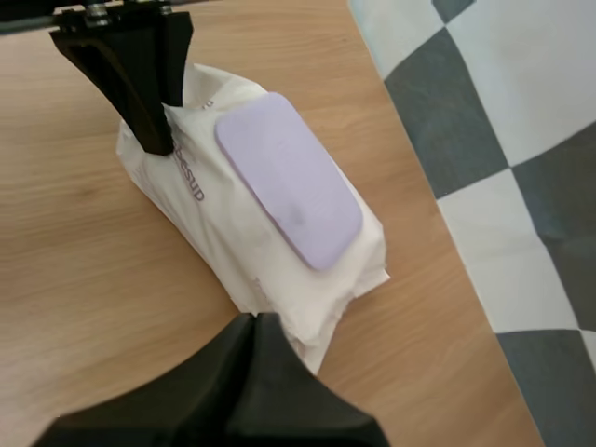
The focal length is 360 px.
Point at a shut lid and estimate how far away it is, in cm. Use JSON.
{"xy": [290, 178], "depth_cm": 22.3}
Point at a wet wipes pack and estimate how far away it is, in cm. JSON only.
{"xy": [201, 223], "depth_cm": 22.4}
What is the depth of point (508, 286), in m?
0.357
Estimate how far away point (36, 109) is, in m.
0.253
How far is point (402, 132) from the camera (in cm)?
40.8
